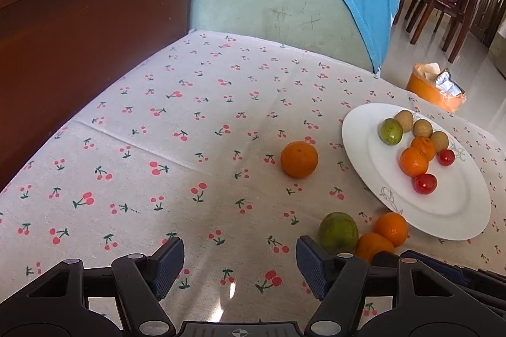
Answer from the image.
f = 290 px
- If the white plate at 455,213 were knocked straight sideways toward the closer of the photo's left and right edges, which edge would it head for, right or left?
- right
- If you pan a magnifier downward starting at the photo's top edge, which of the orange at 298,158 or the green fruit at 337,229 does it pass over first?
- the orange
